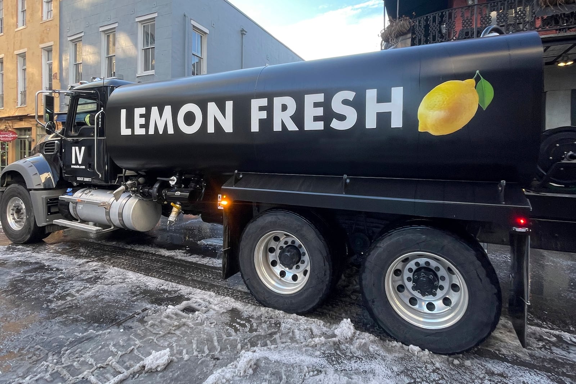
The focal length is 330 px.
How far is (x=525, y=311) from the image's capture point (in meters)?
2.64

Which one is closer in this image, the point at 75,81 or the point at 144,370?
the point at 144,370

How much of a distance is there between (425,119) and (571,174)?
68.2 inches

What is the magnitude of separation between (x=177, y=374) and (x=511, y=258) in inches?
115

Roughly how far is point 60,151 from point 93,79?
1.61 meters

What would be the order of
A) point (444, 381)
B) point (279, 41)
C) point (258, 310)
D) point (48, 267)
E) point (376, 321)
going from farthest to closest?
1. point (279, 41)
2. point (48, 267)
3. point (258, 310)
4. point (376, 321)
5. point (444, 381)

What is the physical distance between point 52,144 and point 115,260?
273 centimetres

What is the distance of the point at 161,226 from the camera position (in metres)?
8.05

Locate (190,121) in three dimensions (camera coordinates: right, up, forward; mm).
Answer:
(-1192, 865, 4012)

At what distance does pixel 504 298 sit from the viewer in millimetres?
4133

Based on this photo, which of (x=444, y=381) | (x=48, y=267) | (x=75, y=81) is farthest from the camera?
(x=75, y=81)

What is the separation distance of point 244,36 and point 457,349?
17.7 metres

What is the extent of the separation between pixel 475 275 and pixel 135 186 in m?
4.79

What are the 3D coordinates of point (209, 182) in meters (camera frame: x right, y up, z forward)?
(-1.15, 0.14, 4.84)

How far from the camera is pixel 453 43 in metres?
2.90

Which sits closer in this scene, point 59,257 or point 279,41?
point 59,257

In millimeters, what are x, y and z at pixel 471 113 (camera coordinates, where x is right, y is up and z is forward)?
(1526, 655, 2732)

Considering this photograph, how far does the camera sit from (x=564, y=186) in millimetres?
3371

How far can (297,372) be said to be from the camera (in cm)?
264

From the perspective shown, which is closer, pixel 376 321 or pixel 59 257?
pixel 376 321

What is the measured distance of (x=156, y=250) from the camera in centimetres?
606

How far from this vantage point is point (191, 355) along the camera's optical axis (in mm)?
2852

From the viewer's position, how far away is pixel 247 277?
3.79 m
